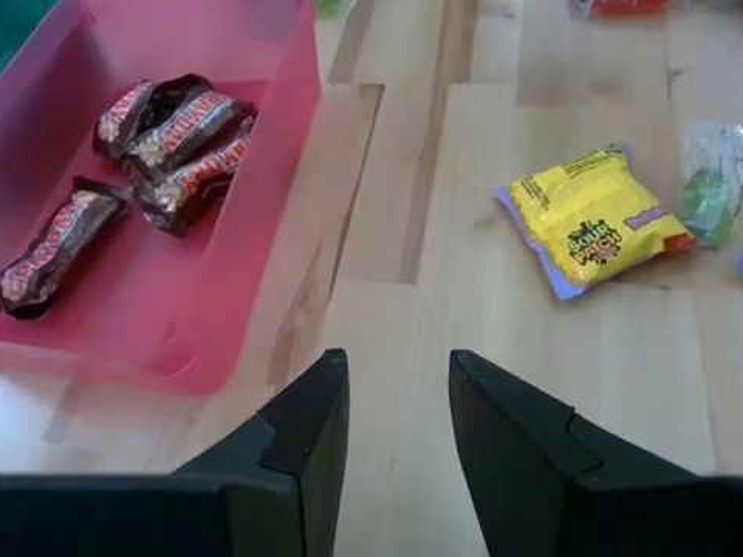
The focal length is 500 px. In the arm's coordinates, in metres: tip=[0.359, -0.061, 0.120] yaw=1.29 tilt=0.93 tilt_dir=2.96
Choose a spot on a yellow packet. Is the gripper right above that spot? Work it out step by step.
Yellow packet: pixel (595, 223)
Going straight down, the gripper lands at: (416, 485)
Error right in the picture ≈ 0.095 m
Error up in the picture ≈ 0.114 m
Picture right, in the arm's axes = (cos(yaw), sin(yaw)) = (cos(1.29), sin(1.29)) = (0.277, 0.961)
Picture up, in the arm's axes = (-sin(yaw), cos(yaw)) = (-0.961, 0.277)
Move = error right · picture right + error up · picture up = 0.095 · (0.277, 0.961) + 0.114 · (-0.961, 0.277) = (-0.083, 0.123) m
Target = tip + move = (0.359, -0.061) + (-0.083, 0.123) = (0.276, 0.062) m
Distance to move = √((-0.083)² + 0.123²) = 0.148 m
Lined up (within 0.02 m)? 0.148 ≥ 0.02, so no
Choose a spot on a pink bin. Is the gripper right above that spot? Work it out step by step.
Pink bin: pixel (144, 322)
Going straight down, the gripper lands at: (416, 485)
Error right in the picture ≈ -0.144 m
Error up in the picture ≈ 0.089 m
Picture right, in the arm's axes = (cos(yaw), sin(yaw)) = (cos(1.29), sin(1.29)) = (0.277, 0.961)
Picture up, in the arm's axes = (-sin(yaw), cos(yaw)) = (-0.961, 0.277)
Move = error right · picture right + error up · picture up = -0.144 · (0.277, 0.961) + 0.089 · (-0.961, 0.277) = (-0.125, -0.114) m
Target = tip + move = (0.359, -0.061) + (-0.125, -0.114) = (0.234, -0.175) m
Distance to move = √((-0.125)² + (-0.114)²) = 0.169 m
Lined up (within 0.02 m)? 0.169 ≥ 0.02, so no
